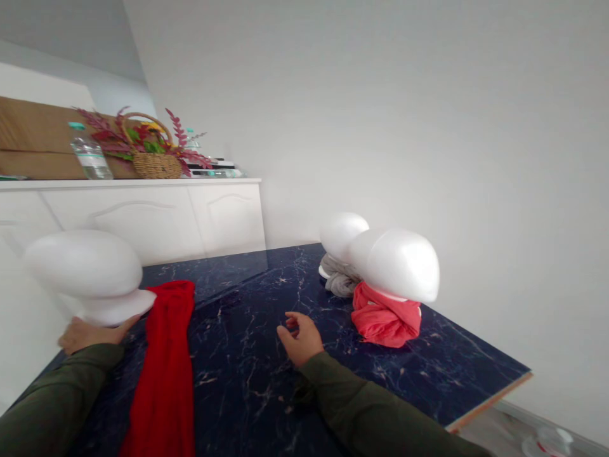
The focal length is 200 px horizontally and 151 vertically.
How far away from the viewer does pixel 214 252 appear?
3.453ft

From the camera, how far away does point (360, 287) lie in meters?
0.512

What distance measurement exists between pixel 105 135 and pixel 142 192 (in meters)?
0.265

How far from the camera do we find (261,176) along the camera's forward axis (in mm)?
1139

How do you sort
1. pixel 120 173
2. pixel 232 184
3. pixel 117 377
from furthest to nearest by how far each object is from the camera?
pixel 232 184 → pixel 120 173 → pixel 117 377

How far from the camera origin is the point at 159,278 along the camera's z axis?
0.685m

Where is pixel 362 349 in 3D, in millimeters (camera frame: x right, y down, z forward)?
(118, 326, 391)

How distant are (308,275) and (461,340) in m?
0.443

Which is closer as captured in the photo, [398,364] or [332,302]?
[398,364]

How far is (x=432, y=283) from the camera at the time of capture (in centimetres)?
39.8

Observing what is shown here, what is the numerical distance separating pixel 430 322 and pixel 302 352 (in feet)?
1.111

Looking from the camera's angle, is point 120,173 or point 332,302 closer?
point 332,302

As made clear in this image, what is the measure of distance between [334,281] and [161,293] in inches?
19.52

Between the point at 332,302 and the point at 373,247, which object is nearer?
the point at 373,247

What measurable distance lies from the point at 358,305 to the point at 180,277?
611 mm

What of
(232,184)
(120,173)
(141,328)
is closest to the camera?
(141,328)

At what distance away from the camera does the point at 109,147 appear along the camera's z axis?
2.356ft

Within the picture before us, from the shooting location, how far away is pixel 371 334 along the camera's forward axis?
1.319 feet

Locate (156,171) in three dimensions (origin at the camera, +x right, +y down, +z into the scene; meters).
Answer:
(-0.541, -0.276, 0.742)

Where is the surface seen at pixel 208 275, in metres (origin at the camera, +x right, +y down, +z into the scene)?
(-0.343, 0.223, 0.709)

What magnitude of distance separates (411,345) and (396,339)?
41 mm

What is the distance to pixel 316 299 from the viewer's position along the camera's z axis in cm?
55.8

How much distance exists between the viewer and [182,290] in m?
0.576
